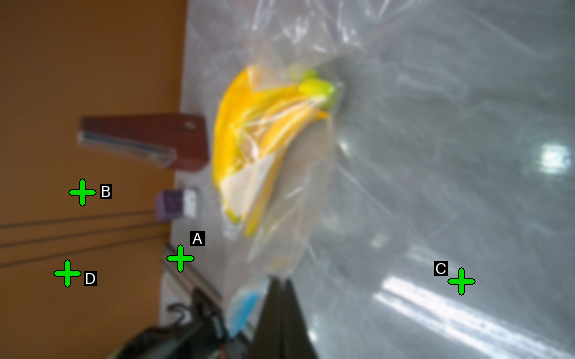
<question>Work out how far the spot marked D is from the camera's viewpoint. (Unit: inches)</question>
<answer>18.2 inches.</answer>
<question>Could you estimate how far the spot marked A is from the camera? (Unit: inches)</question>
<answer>21.1 inches.</answer>
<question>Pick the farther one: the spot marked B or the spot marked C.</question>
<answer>The spot marked B.</answer>
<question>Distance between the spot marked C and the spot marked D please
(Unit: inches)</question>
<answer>28.3 inches.</answer>
